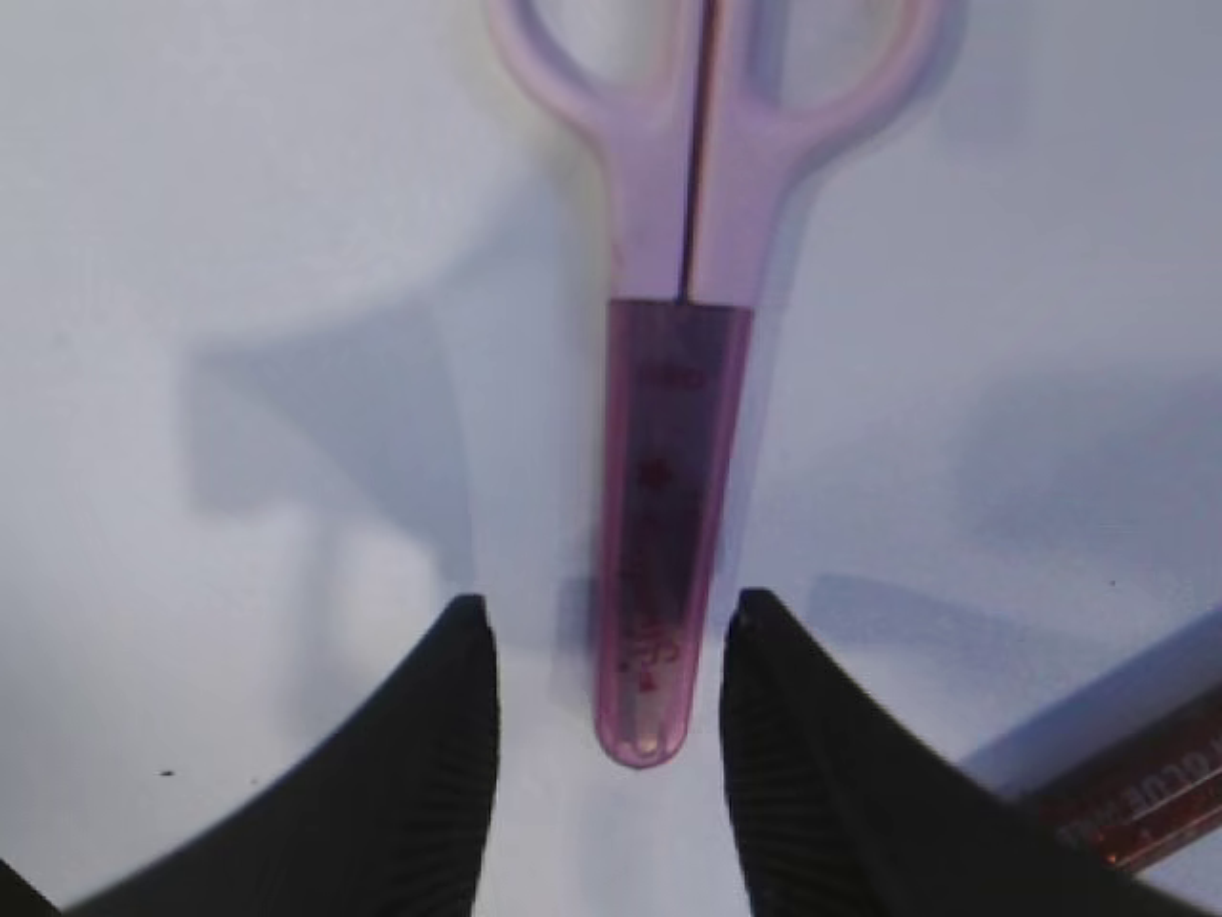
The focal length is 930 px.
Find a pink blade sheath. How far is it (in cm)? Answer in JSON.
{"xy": [676, 354], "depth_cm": 11.8}
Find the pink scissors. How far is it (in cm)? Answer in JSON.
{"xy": [701, 157], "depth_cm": 11.7}
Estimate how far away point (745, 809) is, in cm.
10.6
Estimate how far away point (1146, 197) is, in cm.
12.0
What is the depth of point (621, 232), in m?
0.119
